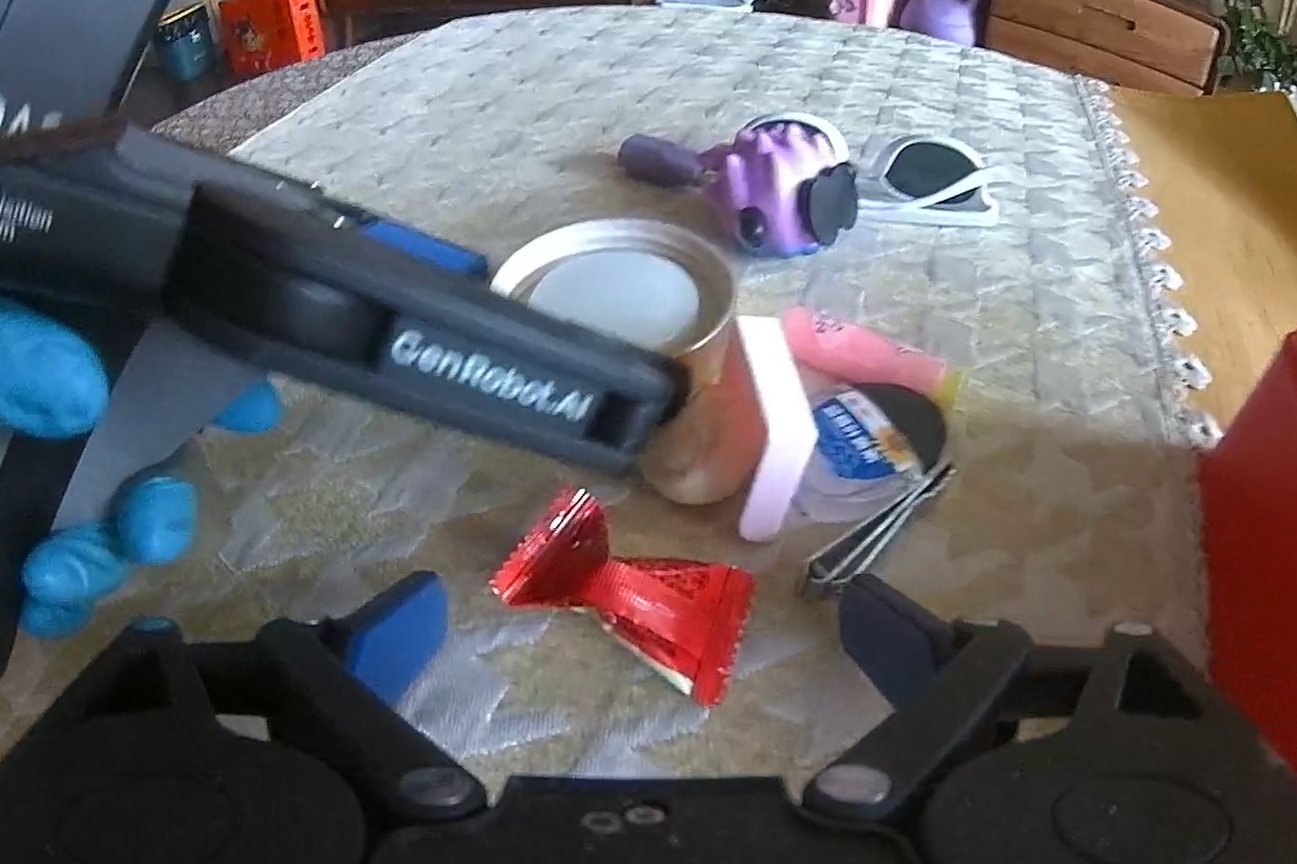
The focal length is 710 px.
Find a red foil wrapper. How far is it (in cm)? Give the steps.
Location: (680, 615)
Opposite edges: (524, 536), (738, 645)
Size in the image = sqrt((738 - 524)^2 + (645 - 536)^2) = 240 px
Physical size: about 5.6 cm
Distance = focal length * physical size / size in the image = 710 * 5.6 / 240 = 16.6 cm
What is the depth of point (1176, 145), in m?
0.37
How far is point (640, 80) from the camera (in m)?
0.40
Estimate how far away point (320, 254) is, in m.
0.09
